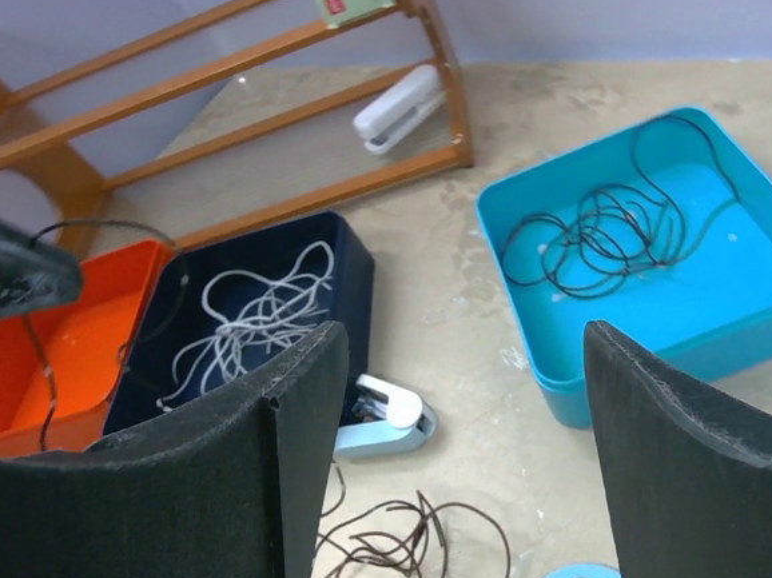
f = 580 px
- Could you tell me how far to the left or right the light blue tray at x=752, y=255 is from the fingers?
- My estimate is 0.197 m right.
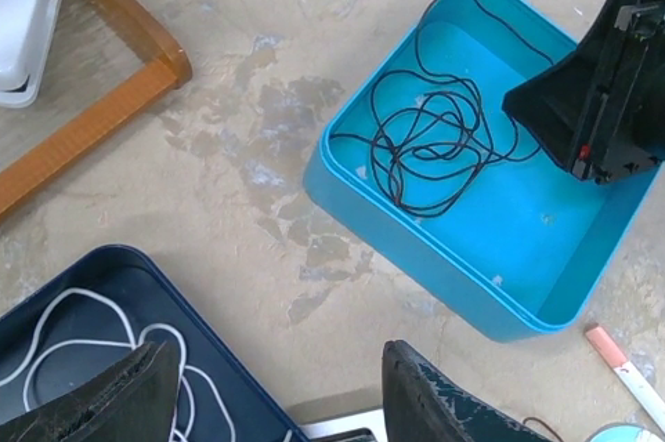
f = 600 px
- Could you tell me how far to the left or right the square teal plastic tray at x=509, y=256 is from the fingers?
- My estimate is 0.146 m right.
